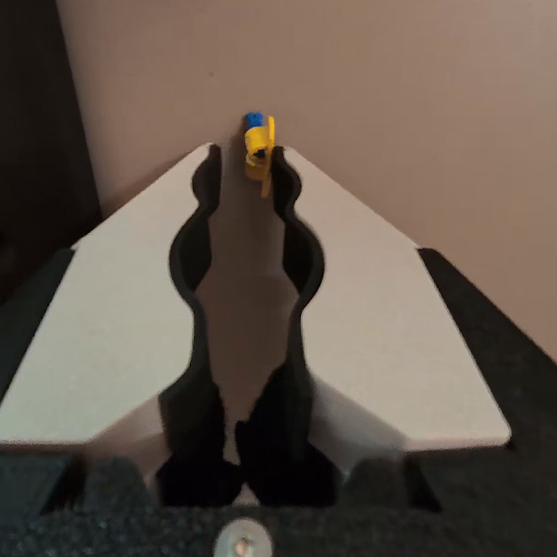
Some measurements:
the blue pin seen at column 255, row 120 camera distance: 144 mm
point column 407, row 96 camera distance: 147 mm
point column 132, row 444 camera distance: 70 mm
point column 224, row 384 camera distance: 184 mm
